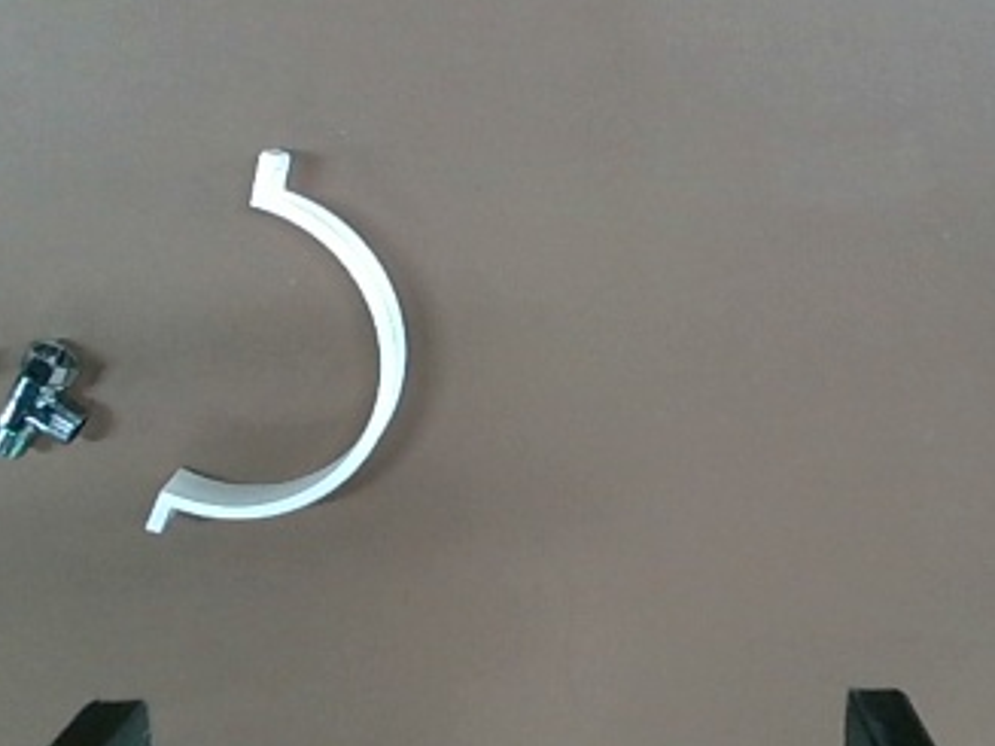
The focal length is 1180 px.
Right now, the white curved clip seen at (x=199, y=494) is 0.439 meters from the gripper tips.
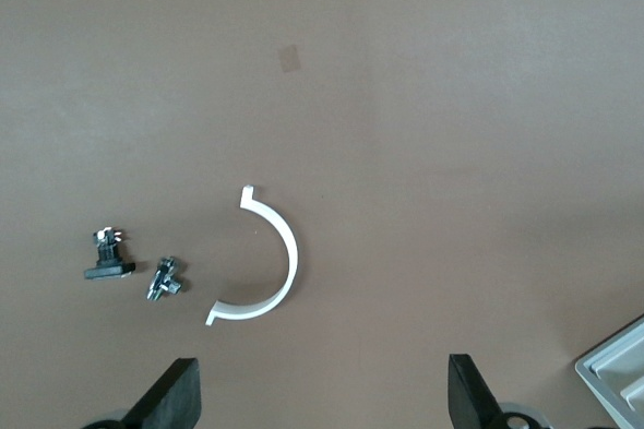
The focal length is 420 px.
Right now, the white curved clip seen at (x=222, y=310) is 0.434 meters from the gripper tips.
